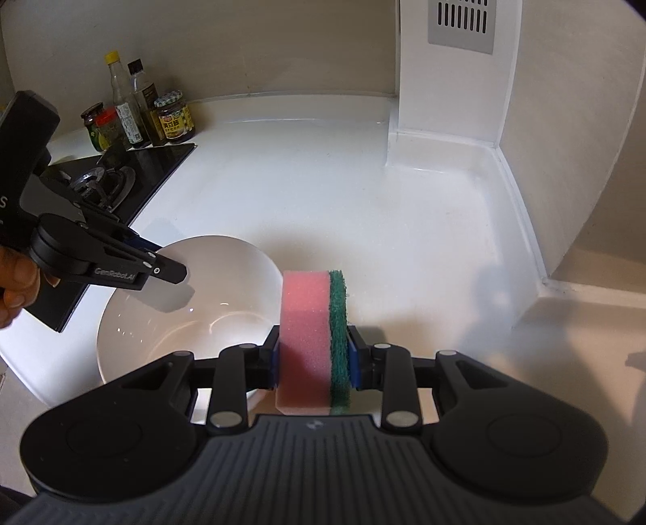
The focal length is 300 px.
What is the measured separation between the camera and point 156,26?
458 millimetres

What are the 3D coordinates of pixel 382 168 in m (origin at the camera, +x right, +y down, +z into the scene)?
(0.114, -0.147, 0.448)

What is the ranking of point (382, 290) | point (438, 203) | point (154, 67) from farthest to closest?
1. point (154, 67)
2. point (438, 203)
3. point (382, 290)

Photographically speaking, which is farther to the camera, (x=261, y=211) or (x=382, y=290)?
(x=261, y=211)

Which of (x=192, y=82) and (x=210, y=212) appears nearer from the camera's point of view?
(x=210, y=212)

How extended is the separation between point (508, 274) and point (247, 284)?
0.921ft

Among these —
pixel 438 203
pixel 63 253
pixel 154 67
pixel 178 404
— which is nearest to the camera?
pixel 178 404

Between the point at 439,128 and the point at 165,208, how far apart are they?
0.449 m

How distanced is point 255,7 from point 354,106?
0.976ft

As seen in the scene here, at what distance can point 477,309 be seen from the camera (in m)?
0.274

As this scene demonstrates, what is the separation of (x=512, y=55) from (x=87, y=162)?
100.4 cm

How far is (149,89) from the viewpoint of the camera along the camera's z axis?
52.5 centimetres

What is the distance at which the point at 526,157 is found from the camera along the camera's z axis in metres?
0.262

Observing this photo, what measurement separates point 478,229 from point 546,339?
17.1cm

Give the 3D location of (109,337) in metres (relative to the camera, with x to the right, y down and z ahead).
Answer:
(-0.159, 0.061, 0.189)

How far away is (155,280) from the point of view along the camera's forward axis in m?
0.226

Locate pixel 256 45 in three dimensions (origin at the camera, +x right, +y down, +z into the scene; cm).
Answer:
(-11.3, -44.3, 49.0)

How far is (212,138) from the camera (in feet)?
1.920

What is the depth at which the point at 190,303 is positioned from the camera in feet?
0.845

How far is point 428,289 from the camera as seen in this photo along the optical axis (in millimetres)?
299

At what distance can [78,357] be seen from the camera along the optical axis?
268mm

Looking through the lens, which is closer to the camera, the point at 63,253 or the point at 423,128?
the point at 63,253

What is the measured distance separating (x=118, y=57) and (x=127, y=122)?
173 millimetres
